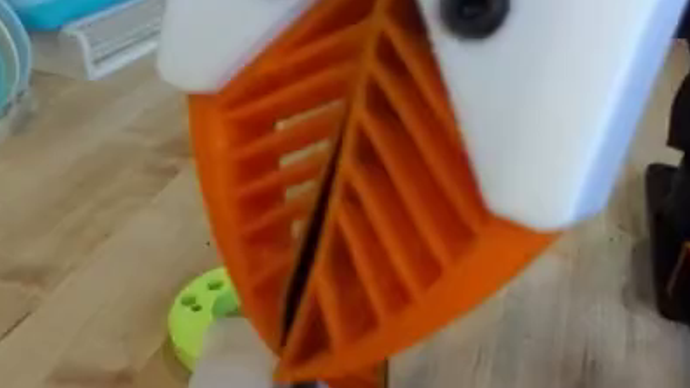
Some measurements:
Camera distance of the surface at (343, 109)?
5.2in

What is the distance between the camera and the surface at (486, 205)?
4.3in

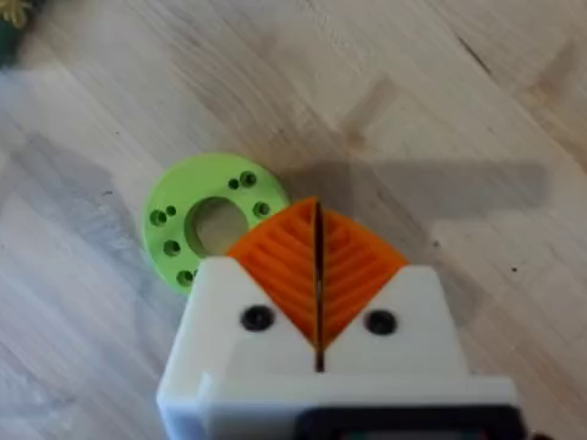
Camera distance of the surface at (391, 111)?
10.4in

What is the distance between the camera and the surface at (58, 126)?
11.0in

